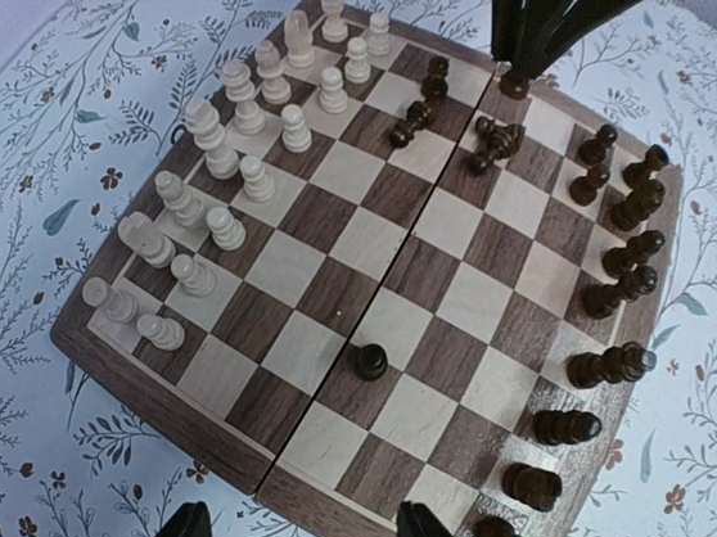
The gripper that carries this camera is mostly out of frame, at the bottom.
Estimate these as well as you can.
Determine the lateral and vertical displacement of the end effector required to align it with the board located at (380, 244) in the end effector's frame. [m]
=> In the gripper's own frame, pointing the fingers straight at the board located at (380, 244) calls for a shift of 0.037 meters to the right and 0.023 meters up.
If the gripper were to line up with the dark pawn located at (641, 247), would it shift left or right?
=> Right, that's it.
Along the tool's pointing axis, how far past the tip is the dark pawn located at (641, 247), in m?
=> 0.095 meters along the approach axis.
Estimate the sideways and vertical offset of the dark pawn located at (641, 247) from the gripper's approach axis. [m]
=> It's 0.158 meters to the right and 0.041 meters up in the gripper's frame.
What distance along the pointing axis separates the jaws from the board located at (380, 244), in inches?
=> About 5.4 inches.
